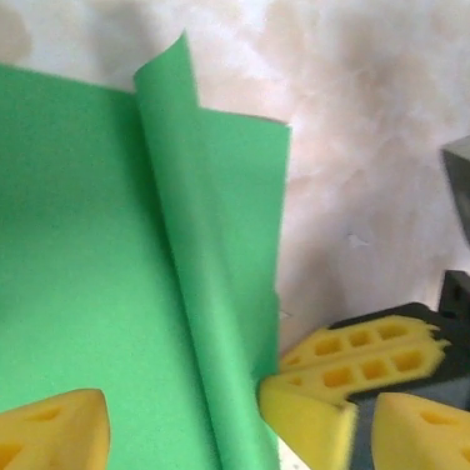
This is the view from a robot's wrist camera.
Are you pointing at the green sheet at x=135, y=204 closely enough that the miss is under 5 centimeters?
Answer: Yes.
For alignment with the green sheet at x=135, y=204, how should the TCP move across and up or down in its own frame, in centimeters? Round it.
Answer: It's 3 centimeters left and 2 centimeters up in the gripper's frame.
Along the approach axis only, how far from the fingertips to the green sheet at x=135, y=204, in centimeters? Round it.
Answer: It's 6 centimeters.
